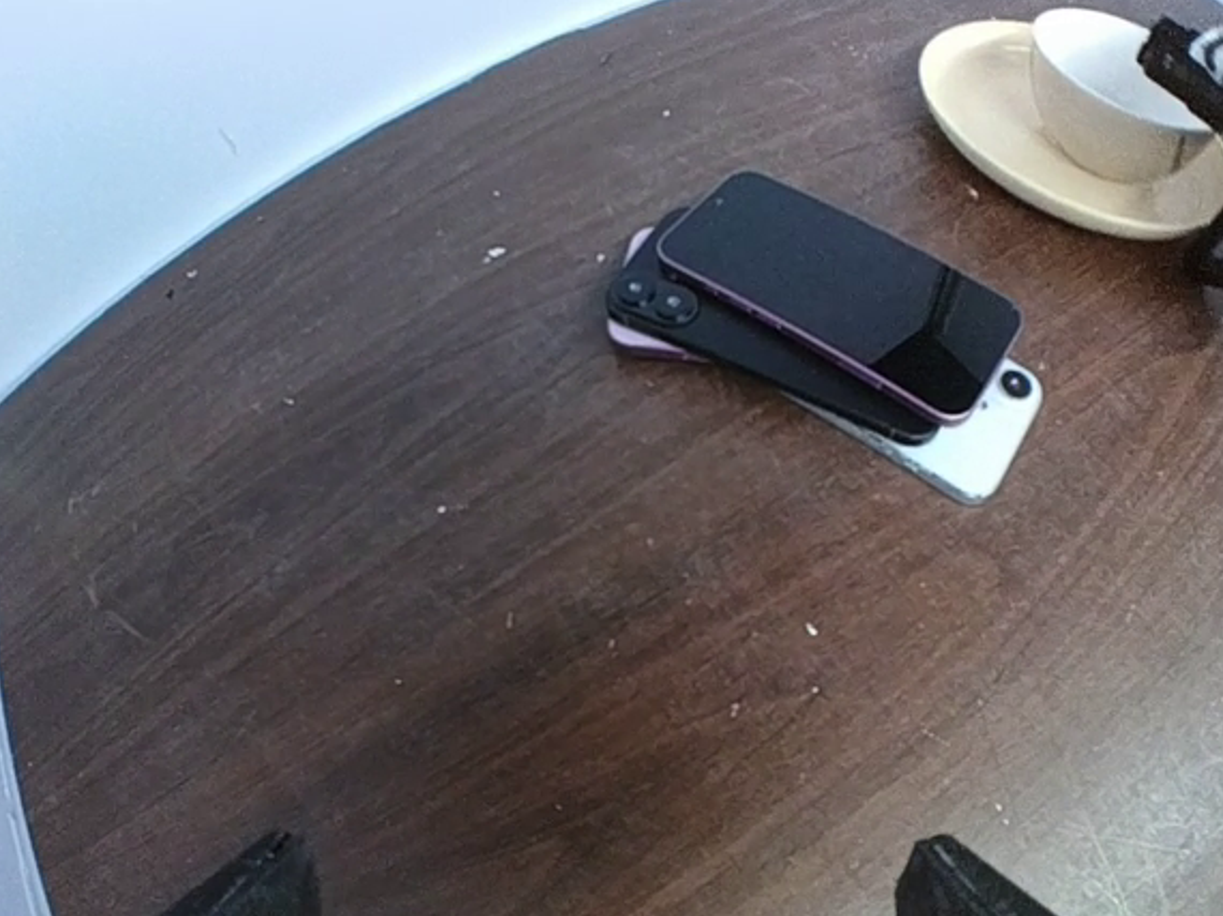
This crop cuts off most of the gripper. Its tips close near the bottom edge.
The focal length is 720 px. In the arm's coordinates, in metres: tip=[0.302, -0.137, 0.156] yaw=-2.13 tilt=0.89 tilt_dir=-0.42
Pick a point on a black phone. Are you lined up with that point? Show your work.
Black phone: at (657, 307)
Spot straight below the gripper: (685, 862)
Offset right in the picture ≈ 0.000 m
Offset up in the picture ≈ 0.206 m
Picture right, in the arm's axes = (cos(yaw), sin(yaw)) = (cos(-2.13), sin(-2.13)) = (-0.531, -0.848)
Picture up, in the arm's axes = (-sin(yaw), cos(yaw)) = (0.848, -0.531)
Move = offset right · picture right + offset up · picture up = 0.000 · (-0.531, -0.848) + 0.206 · (0.848, -0.531) = (0.175, -0.109) m
Target = tip + move = (0.302, -0.137) + (0.175, -0.109) = (0.477, -0.246) m
Length of the move = √(0.175² + (-0.109)²) = 0.206 m
Lined up (within 0.02 m)? 0.206 ≥ 0.02, so no
